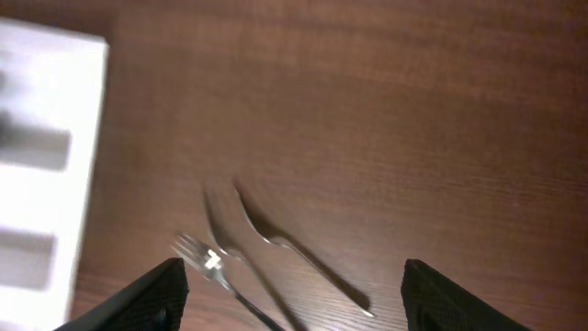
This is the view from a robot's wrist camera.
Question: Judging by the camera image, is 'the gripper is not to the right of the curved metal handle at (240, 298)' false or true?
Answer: False.

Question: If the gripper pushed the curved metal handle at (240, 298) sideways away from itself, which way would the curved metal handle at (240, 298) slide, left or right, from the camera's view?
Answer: Left.

